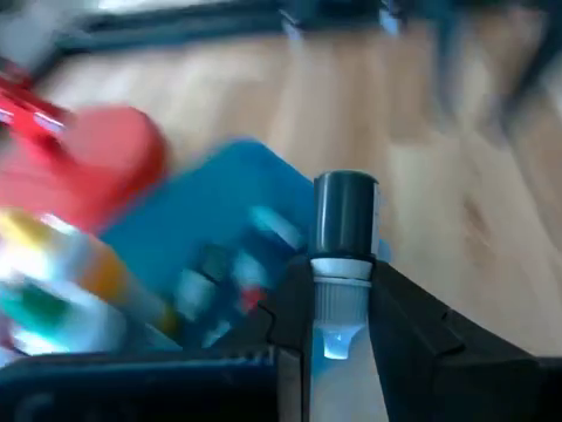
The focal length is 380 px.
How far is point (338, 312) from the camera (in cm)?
9.5
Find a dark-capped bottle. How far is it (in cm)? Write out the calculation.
Pixel: (342, 239)
Edges: (341, 359), (346, 170)
Apparent size = √((346 − 341)² + (359 − 170)²) = 189 px
Physical size ≈ 5.2 cm
Distance from the camera = focal length × physical size / apparent size = 380 × 5.2 / 189 = 10.5 cm
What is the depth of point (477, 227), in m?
0.247
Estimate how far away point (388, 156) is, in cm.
30.0
